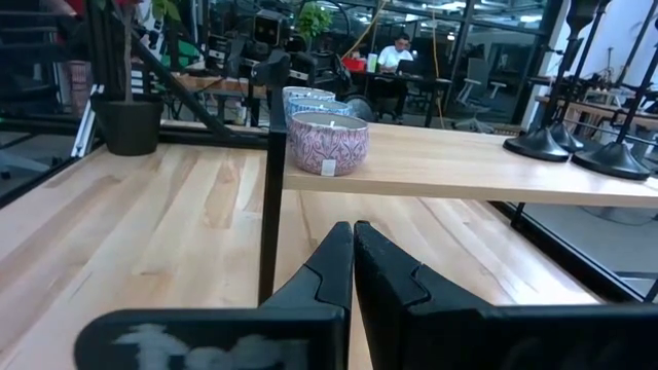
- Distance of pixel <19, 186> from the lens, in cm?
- Roughly 46.0 centimeters
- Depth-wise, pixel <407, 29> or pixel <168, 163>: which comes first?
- Pixel <168, 163>
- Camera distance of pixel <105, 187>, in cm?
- Roughly 48.8 centimeters
